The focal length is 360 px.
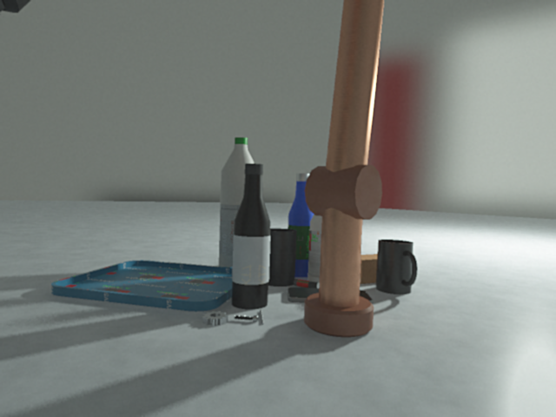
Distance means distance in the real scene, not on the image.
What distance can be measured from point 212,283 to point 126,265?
248 mm

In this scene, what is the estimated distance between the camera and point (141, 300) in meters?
0.569

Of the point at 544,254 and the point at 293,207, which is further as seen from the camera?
the point at 544,254

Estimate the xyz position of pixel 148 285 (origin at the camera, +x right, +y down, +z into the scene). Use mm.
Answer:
(-245, 145, 679)

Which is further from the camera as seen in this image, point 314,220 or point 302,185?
point 302,185

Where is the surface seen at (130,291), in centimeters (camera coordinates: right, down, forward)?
(-26.0, 14.6, 63.5)

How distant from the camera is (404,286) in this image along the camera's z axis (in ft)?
2.256

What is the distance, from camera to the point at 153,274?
770mm

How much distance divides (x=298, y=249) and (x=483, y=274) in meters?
0.490

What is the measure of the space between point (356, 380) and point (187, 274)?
502 millimetres

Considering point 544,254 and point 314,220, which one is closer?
point 314,220

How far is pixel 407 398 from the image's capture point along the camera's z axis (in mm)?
333

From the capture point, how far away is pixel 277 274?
2.337 ft

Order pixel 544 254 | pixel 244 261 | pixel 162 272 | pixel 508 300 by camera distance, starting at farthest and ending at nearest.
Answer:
pixel 544 254 → pixel 162 272 → pixel 508 300 → pixel 244 261

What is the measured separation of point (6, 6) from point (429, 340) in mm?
523

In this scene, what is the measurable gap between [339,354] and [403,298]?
29.1 centimetres

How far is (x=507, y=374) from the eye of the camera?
0.385 metres

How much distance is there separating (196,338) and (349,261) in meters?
0.221

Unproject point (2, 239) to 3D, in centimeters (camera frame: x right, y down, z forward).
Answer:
(-91.6, 10.2, 119.6)

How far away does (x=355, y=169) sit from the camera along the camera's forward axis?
18.39 inches

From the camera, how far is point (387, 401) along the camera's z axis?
32.6 cm

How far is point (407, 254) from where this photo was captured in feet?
2.192

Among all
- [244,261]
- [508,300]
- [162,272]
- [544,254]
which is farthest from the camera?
[544,254]
